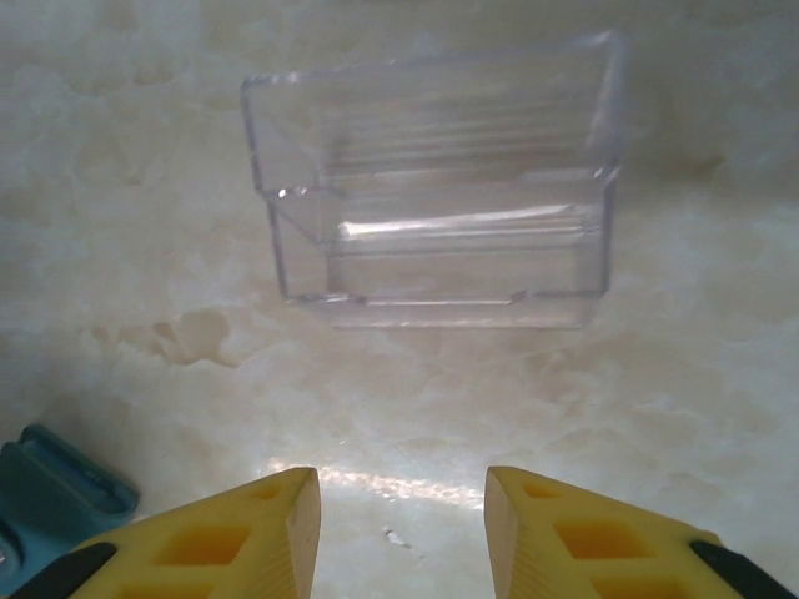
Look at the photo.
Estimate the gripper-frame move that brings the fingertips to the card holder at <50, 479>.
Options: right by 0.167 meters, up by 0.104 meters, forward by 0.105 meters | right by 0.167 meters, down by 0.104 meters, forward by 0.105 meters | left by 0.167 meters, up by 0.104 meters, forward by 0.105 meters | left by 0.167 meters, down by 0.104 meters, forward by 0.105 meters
left by 0.167 meters, down by 0.104 meters, forward by 0.105 meters
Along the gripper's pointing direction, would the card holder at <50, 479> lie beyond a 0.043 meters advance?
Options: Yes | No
Yes
